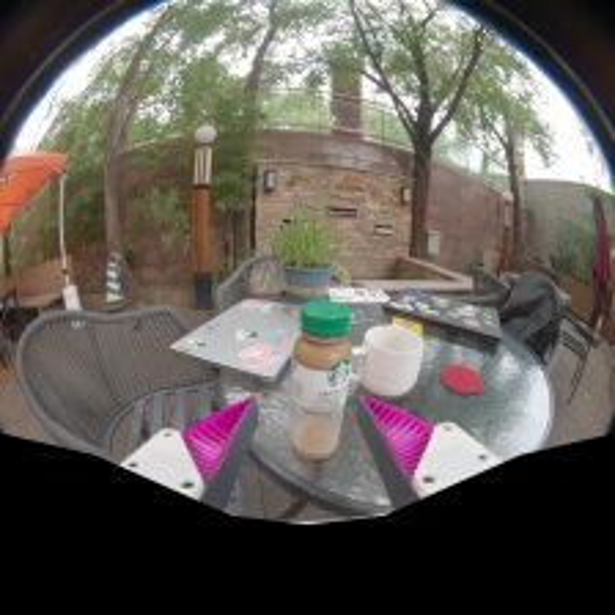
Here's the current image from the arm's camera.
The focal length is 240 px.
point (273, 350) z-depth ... 17 inches
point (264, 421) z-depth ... 11 inches
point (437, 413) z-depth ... 11 inches
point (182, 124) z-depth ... 67 inches
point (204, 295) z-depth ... 88 inches
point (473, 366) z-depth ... 15 inches
